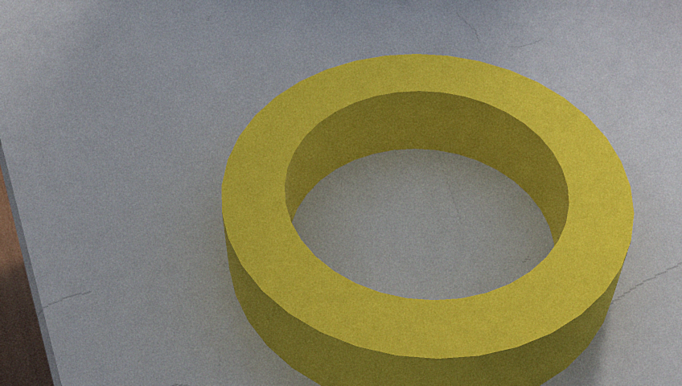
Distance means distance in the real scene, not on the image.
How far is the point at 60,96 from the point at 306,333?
137mm

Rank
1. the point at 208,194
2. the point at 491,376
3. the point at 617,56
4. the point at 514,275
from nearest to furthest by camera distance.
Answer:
the point at 491,376 < the point at 514,275 < the point at 208,194 < the point at 617,56

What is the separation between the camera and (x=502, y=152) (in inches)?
12.12

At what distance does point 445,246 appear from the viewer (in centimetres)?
29.4

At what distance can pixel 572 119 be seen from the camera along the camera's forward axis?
0.295 m

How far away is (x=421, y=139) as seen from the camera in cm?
31.7

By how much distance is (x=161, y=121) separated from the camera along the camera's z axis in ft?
1.079

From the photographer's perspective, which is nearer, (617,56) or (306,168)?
(306,168)

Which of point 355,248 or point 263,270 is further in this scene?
point 355,248

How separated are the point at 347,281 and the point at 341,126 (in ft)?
0.207

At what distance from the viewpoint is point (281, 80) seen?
0.342m

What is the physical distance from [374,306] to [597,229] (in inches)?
2.49

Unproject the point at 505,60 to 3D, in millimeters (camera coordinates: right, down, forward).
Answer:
(56, -45, 349)

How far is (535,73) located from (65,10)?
16.6cm

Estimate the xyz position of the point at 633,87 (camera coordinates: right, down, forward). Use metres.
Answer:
(0.096, -0.035, 0.340)

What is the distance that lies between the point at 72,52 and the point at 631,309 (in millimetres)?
201

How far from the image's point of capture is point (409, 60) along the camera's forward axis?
0.312 metres

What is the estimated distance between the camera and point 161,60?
1.145ft

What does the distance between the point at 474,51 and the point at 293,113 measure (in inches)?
3.37

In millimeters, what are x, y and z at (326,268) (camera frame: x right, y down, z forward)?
(-4, 19, 258)

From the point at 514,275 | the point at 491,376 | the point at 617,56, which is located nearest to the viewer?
the point at 491,376

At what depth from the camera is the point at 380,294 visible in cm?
25.3
